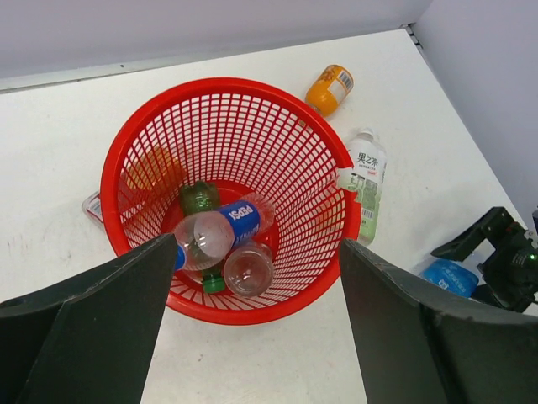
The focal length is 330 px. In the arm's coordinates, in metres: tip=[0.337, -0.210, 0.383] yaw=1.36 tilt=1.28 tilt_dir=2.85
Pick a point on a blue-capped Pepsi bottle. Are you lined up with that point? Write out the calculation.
Blue-capped Pepsi bottle: at (206, 235)
Spot straight below the gripper: (210, 298)
Error right in the picture ≈ -0.011 m
Error up in the picture ≈ 0.065 m
Picture right, in the arm's axes = (cos(yaw), sin(yaw)) = (cos(1.36), sin(1.36)) = (0.209, 0.978)
Picture up, in the arm's axes = (-sin(yaw), cos(yaw)) = (-0.978, 0.209)
Move = error right × picture right + error up × picture up = -0.011 × (0.209, 0.978) + 0.065 × (-0.978, 0.209) = (-0.066, 0.003) m
New position = tip + move = (0.337, -0.210) + (-0.066, 0.003) = (0.271, -0.207) m
Length of the move = √((-0.066)² + 0.003²) = 0.066 m
Lined up (within 0.02 m)? 0.066 ≥ 0.02, so no
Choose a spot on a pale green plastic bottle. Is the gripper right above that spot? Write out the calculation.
Pale green plastic bottle: at (365, 178)
Spot straight below the gripper: (210, 298)
Error right in the picture ≈ 0.232 m
Error up in the picture ≈ 0.198 m
Picture right, in the arm's axes = (cos(yaw), sin(yaw)) = (cos(1.36), sin(1.36)) = (0.209, 0.978)
Picture up, in the arm's axes = (-sin(yaw), cos(yaw)) = (-0.978, 0.209)
Move = error right × picture right + error up × picture up = 0.232 × (0.209, 0.978) + 0.198 × (-0.978, 0.209) = (-0.145, 0.268) m
New position = tip + move = (0.337, -0.210) + (-0.145, 0.268) = (0.192, 0.058) m
Length of the move = √((-0.145)² + 0.268²) = 0.305 m
Lined up (within 0.02 m)? 0.305 ≥ 0.02, so no
